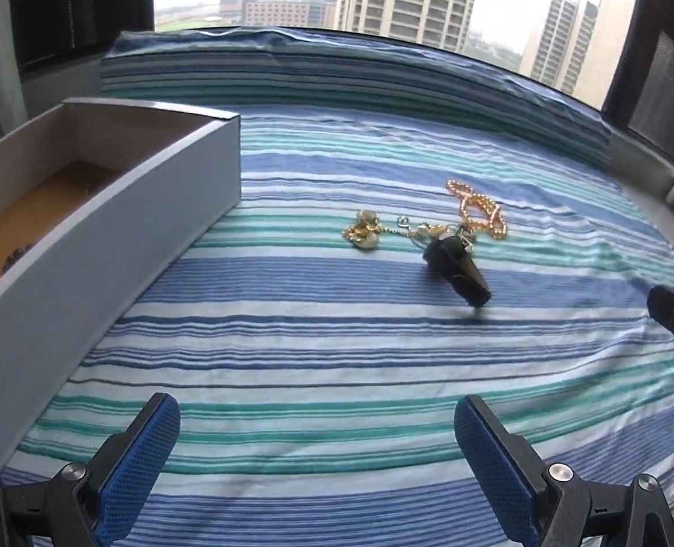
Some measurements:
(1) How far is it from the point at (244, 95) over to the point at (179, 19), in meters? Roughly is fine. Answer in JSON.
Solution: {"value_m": 0.32}
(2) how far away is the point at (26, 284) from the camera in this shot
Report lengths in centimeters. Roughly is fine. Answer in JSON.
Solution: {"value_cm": 15}
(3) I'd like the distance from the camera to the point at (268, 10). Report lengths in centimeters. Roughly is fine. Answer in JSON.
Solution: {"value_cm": 63}
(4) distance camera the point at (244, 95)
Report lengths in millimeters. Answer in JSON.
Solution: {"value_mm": 585}
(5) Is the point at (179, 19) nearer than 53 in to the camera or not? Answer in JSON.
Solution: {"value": true}
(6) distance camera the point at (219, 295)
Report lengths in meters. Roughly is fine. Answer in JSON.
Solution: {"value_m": 0.28}
